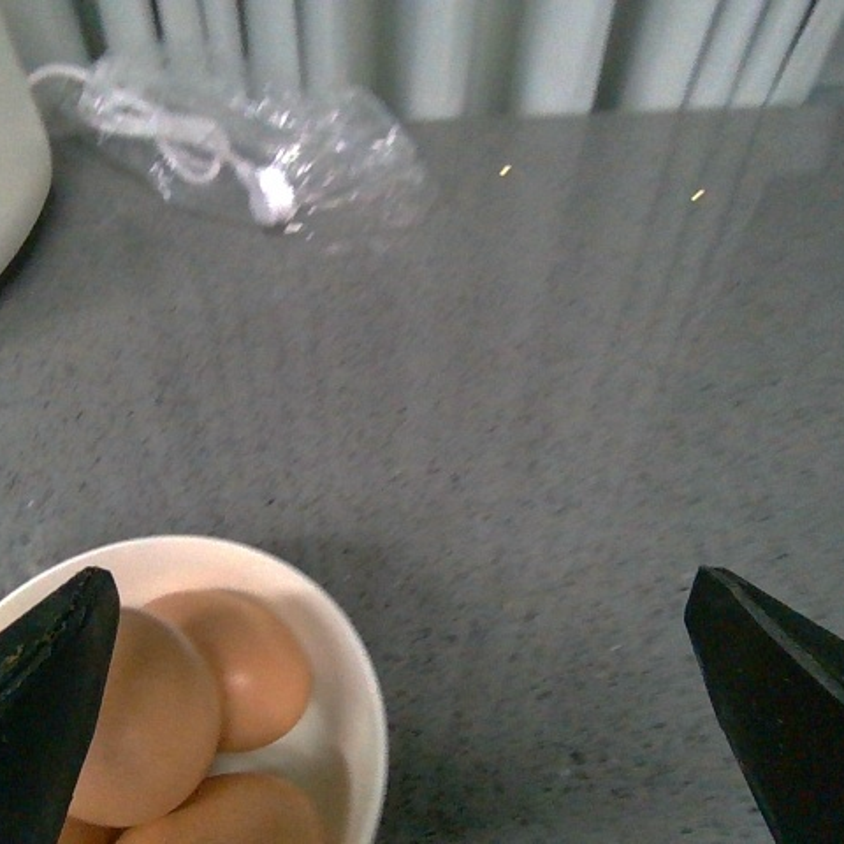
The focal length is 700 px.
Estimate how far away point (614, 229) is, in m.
0.406
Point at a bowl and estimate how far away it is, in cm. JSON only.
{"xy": [334, 755], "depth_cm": 18.1}
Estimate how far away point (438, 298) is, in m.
0.364
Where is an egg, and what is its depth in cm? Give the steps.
Pixel: (255, 658)
Endpoints: (203, 590), (281, 736)
Size in pixels = √((281 - 203)² + (736 - 590)²) = 166 px
Actual size ≈ 4.4 cm
Distance from the camera = focal length × actual size / size in pixels = 700 × 4.4 / 166 = 18.6 cm
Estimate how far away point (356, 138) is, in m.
0.411
